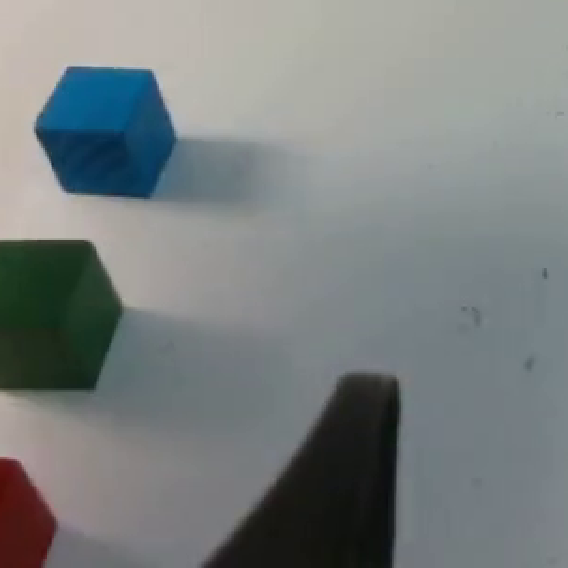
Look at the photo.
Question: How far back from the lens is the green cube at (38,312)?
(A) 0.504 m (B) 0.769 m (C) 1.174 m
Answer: (A)

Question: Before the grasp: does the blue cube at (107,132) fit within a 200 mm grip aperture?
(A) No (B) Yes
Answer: (B)

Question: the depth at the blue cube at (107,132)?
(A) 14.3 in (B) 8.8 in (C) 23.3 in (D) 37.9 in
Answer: (C)

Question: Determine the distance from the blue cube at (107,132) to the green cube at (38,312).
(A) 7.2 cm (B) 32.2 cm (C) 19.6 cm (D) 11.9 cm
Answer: (D)

